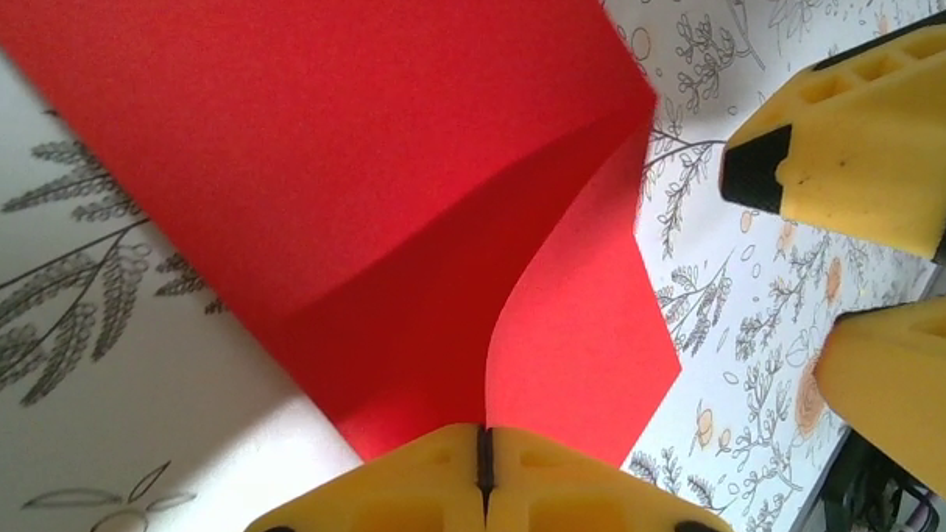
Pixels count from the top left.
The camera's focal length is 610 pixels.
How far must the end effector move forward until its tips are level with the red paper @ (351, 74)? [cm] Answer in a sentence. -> The remaining forward travel before the fingers are even with the red paper @ (351, 74) is 4.0 cm.
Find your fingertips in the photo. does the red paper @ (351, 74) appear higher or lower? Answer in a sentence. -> In the photo, the red paper @ (351, 74) appears higher than the fingertips.
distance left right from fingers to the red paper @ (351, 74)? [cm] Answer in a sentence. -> The left/right displacement of the red paper @ (351, 74) relative to the tool tip is 2.3 cm to the left.
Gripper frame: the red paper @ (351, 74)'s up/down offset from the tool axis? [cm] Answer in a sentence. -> In the gripper frame, the vertical correction needed to align with the red paper @ (351, 74) is 5.1 cm up.
